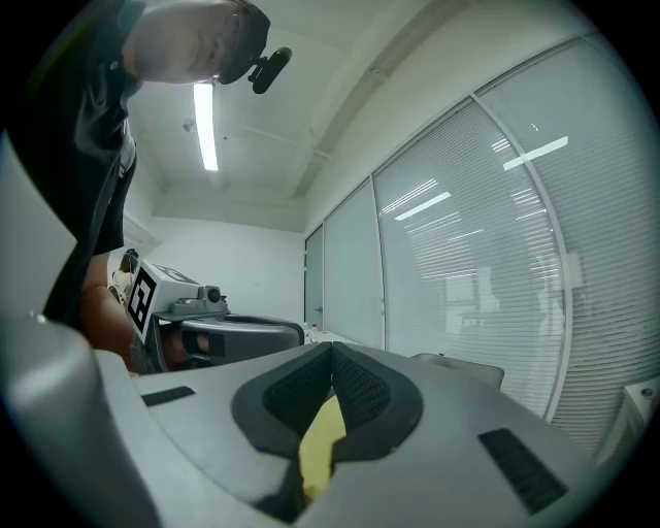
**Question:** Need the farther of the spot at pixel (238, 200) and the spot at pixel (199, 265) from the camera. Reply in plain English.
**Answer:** The spot at pixel (238, 200), by depth.

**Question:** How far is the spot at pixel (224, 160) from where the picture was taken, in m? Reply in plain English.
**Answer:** Looks like 2.10m.

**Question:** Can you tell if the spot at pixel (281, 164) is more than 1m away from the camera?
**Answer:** yes

